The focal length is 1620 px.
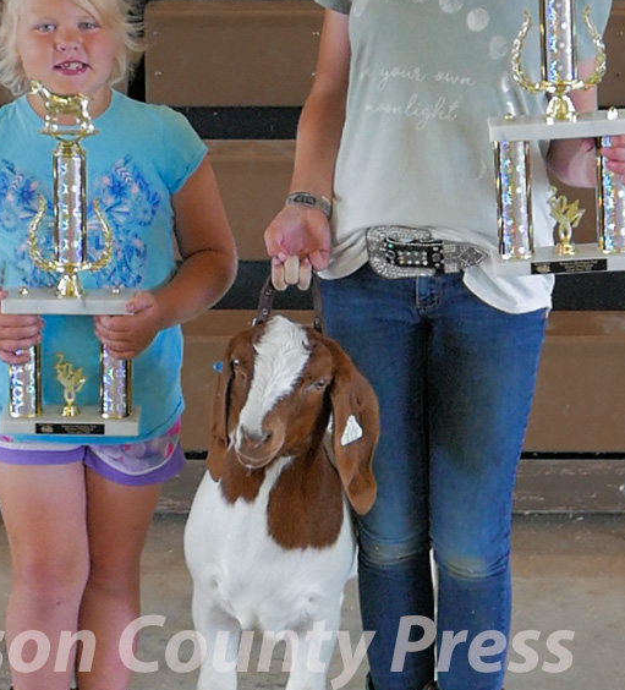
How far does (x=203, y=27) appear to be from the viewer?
4292mm

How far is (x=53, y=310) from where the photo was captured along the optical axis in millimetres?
2207

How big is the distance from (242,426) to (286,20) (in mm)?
2310

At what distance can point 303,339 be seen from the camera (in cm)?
220

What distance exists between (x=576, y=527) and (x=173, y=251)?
1684mm

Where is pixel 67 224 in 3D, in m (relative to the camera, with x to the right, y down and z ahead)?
(-0.34, -0.17, 2.23)

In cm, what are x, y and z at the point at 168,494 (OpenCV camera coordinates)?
(-34, 35, 379)

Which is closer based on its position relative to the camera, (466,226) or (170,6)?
(466,226)

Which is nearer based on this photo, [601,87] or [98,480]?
[98,480]

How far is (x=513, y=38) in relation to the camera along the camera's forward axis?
2162 millimetres

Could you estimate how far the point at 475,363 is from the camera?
2.24 m

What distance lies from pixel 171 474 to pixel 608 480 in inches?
65.1

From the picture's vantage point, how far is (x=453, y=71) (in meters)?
2.17

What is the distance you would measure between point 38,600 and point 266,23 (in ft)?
7.40

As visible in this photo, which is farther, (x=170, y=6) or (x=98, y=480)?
(x=170, y=6)

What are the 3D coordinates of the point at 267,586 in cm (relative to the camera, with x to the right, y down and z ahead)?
(-7, 35, 233)

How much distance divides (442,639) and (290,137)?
2328mm

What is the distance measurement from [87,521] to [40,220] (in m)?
0.47

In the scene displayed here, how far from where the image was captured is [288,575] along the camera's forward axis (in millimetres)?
2330

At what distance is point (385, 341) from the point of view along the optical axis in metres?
2.27

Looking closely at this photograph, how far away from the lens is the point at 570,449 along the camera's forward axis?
386 centimetres
